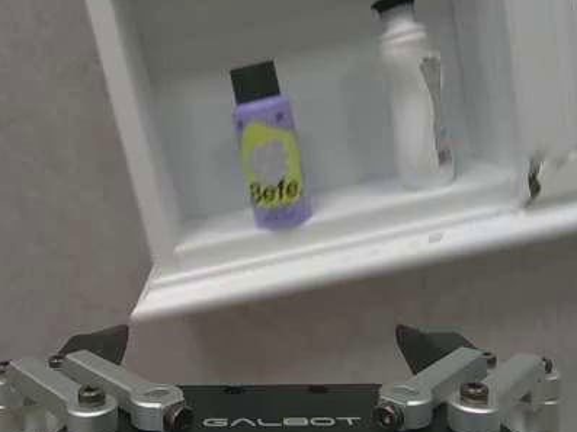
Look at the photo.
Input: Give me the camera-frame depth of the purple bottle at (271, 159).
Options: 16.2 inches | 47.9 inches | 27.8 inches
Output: 16.2 inches
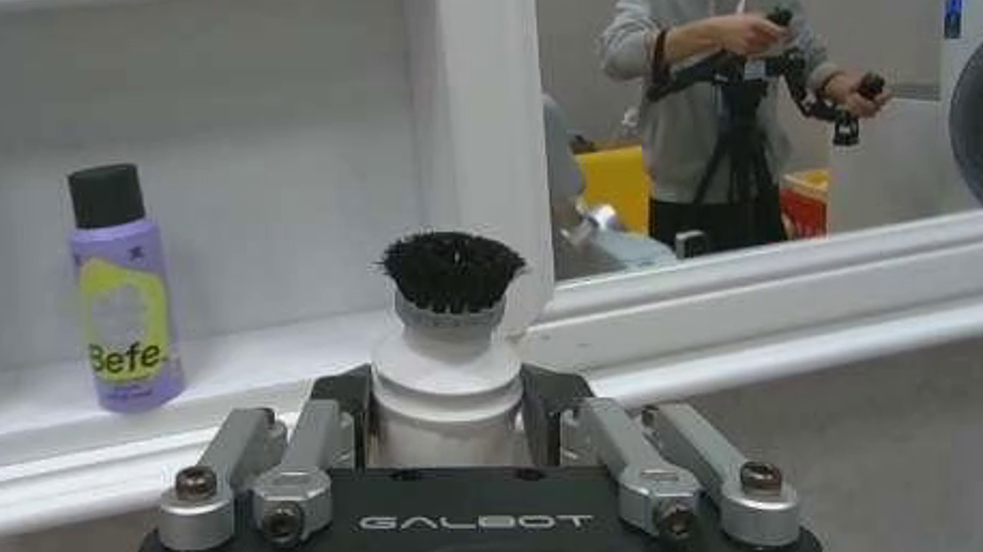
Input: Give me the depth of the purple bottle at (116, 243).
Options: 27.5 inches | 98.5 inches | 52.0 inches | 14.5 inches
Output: 14.5 inches
